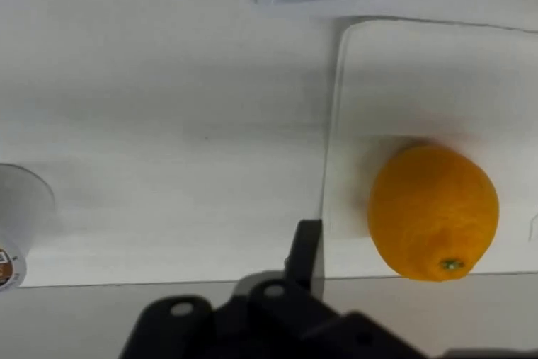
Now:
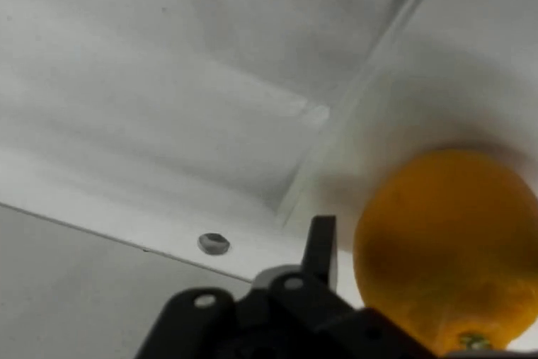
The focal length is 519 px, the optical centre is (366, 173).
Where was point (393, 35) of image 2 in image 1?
[340, 86]
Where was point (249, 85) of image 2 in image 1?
[272, 148]
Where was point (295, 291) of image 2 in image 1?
on the gripper
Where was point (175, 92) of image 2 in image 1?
[232, 169]
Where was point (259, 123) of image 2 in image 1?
[288, 167]
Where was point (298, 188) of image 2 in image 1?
[330, 197]
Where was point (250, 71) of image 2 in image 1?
[268, 140]
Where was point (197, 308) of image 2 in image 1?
on the gripper
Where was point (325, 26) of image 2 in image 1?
[299, 98]
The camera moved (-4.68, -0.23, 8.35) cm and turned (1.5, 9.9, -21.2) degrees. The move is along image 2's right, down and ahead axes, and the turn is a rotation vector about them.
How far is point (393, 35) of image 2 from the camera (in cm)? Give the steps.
Match in image 1: (340, 86)
Lens distortion: small
Corrected for the turn = (340, 86) rotated by (-1.5, -9.9, 21.2) degrees = (282, 78)
Disparity in x = 282 - 393 = -111 px
Pixels from centre = 282 - 366 = -84 px
Depth = (focal length × move right - pixels from centre × move ahead) / disparity = (519 × (-4.68) - (-84) × 8.35) / (-111) = (-2428.92 - (-701.4)) / (-111) = -1727.52 / (-111) = 15.6 cm
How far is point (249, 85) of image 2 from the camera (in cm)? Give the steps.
Match in image 1: (272, 148)
Lens distortion: small
Corrected for the turn = (272, 148) rotated by (-1.5, -9.9, 21.2) degrees = (192, 110)
Disparity in x = 192 - 249 = -57 px
Pixels from centre = 192 - 366 = -174 px
Depth = (focal length × move right - pixels from centre × move ahead) / disparity = (519 × (-4.68) - (-174) × 8.35) / (-57) = (-2428.92 - (-1452.9)) / (-57) = -976.02 / (-57) = 17.1 cm
